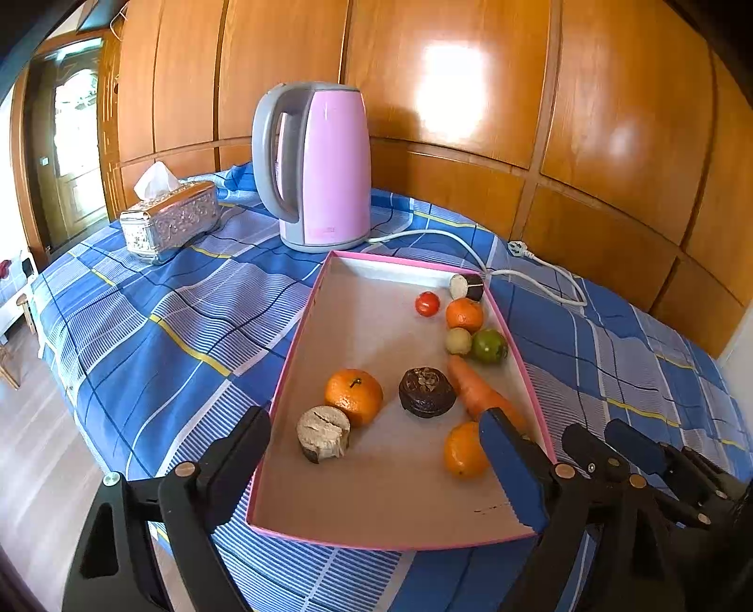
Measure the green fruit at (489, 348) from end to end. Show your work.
True size ≈ 3.1 cm
Opposite edges: (489, 328), (489, 363)
Size in the image = 363 − 328 = 35 px
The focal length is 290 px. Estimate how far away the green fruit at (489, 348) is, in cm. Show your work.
Depth = focal length × true size ÷ size in the image = 290 × 3.1 ÷ 35 = 25.7 cm
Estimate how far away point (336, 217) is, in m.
0.368
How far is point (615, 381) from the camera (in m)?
0.259
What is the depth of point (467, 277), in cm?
31.1
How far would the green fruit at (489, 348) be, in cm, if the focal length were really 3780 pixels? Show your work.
Depth = focal length × true size ÷ size in the image = 3780 × 3.1 ÷ 35 = 334.8 cm
